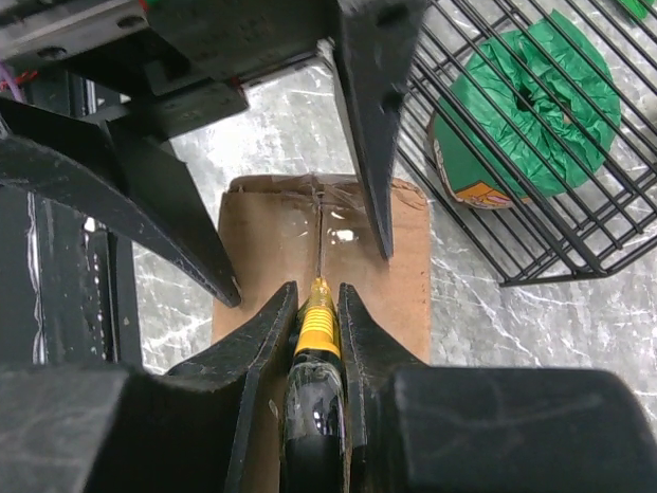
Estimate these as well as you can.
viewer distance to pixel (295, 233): 20cm
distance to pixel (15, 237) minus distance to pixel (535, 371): 41cm
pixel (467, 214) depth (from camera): 41cm
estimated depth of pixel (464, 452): 3cm
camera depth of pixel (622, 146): 41cm
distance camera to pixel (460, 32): 41cm
